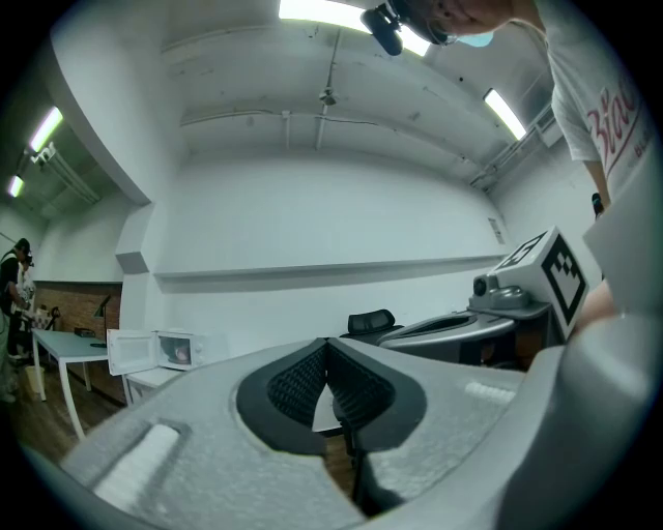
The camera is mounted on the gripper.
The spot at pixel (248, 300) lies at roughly 120 cm from the camera.
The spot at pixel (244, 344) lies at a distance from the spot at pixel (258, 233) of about 92 cm.
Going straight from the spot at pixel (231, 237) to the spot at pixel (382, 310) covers 139 cm.
